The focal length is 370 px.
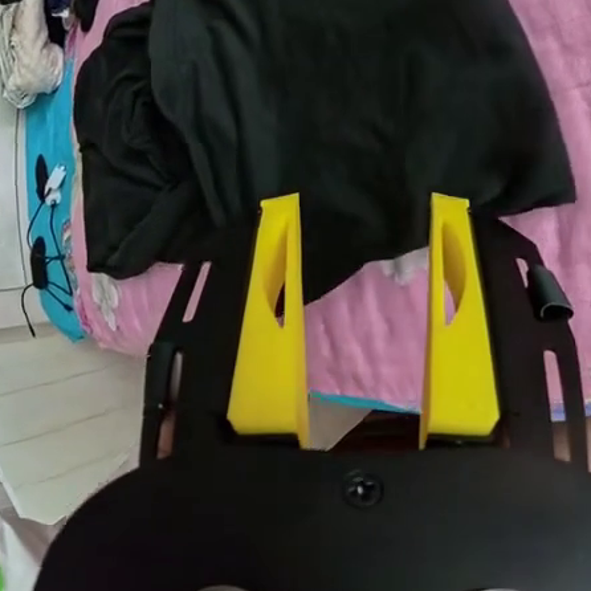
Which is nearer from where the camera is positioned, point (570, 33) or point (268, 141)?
point (570, 33)

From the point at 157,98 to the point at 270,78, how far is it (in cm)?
10.8

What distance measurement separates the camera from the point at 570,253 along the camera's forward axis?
0.191 meters

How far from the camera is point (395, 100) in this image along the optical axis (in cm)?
21.5

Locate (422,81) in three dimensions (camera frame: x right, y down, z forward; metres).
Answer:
(0.078, -0.134, 0.197)

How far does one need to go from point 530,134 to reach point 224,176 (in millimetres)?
250

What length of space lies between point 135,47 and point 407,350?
0.528 m

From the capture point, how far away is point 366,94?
230 mm

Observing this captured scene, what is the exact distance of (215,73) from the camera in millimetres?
306

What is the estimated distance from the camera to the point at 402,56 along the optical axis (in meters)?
0.203

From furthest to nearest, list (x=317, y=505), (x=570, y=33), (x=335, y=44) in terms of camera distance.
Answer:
(x=335, y=44) → (x=570, y=33) → (x=317, y=505)

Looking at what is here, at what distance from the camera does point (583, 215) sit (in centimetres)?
17.8

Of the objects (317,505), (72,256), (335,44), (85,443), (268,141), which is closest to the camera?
(317,505)

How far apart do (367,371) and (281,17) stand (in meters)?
0.328

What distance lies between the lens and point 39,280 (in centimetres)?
112.6

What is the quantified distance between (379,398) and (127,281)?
1.580 feet

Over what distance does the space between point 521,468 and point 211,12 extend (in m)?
0.424

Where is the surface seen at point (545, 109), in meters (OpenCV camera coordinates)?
(0.139, -0.099, 0.156)

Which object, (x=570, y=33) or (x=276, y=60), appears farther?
(x=276, y=60)

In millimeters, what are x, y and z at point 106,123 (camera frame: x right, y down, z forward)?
(-307, -245, 507)

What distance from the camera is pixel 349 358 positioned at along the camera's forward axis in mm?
345

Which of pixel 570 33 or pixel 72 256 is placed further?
pixel 72 256

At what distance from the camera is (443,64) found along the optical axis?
7.26 inches
